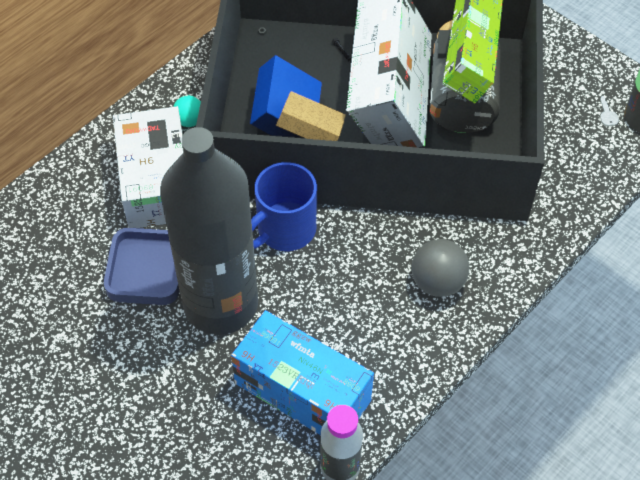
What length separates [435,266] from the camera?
4.233ft

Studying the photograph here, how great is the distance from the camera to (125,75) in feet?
5.50

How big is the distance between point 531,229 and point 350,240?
0.22 m

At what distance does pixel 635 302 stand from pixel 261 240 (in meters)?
0.98

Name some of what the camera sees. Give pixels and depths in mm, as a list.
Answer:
- ball [188, 110]: 1440 mm
- key [608, 115]: 1480 mm

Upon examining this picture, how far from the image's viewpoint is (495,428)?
6.416 ft

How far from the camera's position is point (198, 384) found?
128.0 centimetres

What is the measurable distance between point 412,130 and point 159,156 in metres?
0.31

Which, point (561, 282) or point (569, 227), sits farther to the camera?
point (561, 282)

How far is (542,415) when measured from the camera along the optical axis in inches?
77.50

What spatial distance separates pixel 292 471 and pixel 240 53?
1.937 ft

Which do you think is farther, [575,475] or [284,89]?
[575,475]

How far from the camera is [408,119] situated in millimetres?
1382

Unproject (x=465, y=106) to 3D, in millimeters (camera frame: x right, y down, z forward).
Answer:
(179, -165, 1412)

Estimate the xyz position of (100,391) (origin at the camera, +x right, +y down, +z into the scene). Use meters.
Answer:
(-0.244, 0.169, 1.275)

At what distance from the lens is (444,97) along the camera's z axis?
1405 millimetres

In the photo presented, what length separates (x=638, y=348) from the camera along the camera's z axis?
2037mm

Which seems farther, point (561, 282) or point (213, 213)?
point (561, 282)
